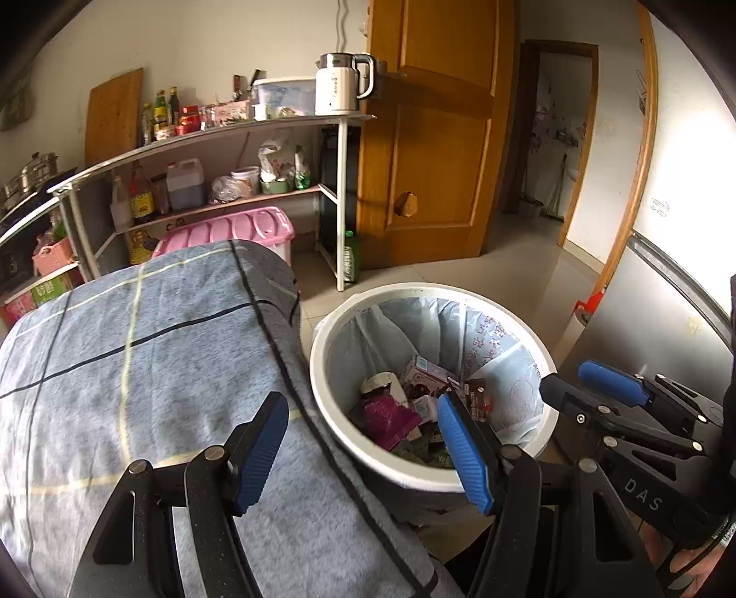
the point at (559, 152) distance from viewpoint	231 cm.
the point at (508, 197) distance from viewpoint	235 cm.
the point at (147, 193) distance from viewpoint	83 cm.
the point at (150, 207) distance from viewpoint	88 cm.
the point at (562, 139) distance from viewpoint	218 cm.
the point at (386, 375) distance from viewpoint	32 cm.
